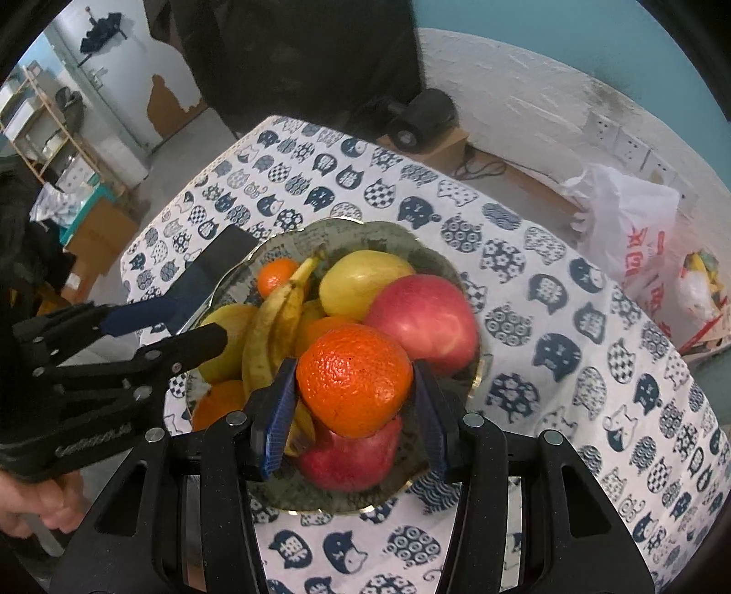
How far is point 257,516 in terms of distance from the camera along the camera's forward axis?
0.18m

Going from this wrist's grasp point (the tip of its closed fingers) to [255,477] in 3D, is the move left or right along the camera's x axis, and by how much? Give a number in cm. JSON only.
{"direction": "left", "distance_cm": 2.8}

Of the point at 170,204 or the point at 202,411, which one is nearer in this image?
the point at 202,411

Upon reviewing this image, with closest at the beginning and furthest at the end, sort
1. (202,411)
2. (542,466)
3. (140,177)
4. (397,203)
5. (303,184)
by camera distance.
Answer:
(542,466) < (202,411) < (397,203) < (303,184) < (140,177)

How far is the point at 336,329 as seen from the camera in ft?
0.37

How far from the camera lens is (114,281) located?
109.7 cm

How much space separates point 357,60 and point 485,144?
1.487 ft

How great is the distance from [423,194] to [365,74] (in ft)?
1.76

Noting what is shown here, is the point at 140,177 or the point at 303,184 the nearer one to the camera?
the point at 303,184

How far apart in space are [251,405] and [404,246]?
0.18 metres

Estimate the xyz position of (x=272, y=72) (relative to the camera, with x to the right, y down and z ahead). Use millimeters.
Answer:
(-169, -468, 435)

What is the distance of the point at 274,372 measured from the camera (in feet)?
0.52

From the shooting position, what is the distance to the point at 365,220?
30.2cm

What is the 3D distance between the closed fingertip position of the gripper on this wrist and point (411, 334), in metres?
0.04

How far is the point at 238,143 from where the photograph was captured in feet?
1.40

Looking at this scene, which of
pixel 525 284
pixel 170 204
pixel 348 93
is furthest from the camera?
pixel 348 93

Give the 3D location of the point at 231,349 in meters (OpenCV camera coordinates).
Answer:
(-0.093, 0.041, 0.199)

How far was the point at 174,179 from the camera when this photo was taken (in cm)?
128.2

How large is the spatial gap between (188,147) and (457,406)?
80.91 inches

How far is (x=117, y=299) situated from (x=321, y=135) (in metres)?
1.31

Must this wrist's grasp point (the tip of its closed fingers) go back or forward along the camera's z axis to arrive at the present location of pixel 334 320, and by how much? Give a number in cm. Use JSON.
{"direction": "forward", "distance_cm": 7.3}

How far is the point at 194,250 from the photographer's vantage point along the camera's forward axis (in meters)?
0.36

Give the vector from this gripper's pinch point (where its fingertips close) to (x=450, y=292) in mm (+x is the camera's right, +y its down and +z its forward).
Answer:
(55, -39, 27)

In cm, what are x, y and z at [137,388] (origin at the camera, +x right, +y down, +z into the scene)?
(-8.1, 3.5, 7.8)

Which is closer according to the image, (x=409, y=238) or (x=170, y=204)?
(x=409, y=238)

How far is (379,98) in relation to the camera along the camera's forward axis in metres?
0.63

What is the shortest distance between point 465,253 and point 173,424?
33.6 cm
